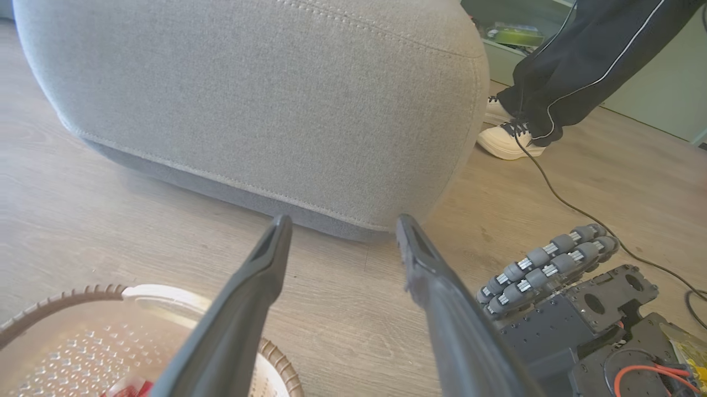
**Question:** Roughly how much farther back than the spot at pixel <392, 192> is the spot at pixel <597, 151>, in centimeters?
**Answer:** 76.3

**Question:** Judging by depth only, is the spot at pixel <377, 59> nearer to the viewer than the spot at pixel <233, 175>?
**Answer:** Yes

**Question:** Next: the spot at pixel <487, 23> or the spot at pixel <617, 302>, which is closer to the camera?
**Answer:** spot at pixel <617, 302>

**Question:** Give me the range from the camera to the spot at pixel <120, 130>. (in centimeters)
**Answer:** 34.4

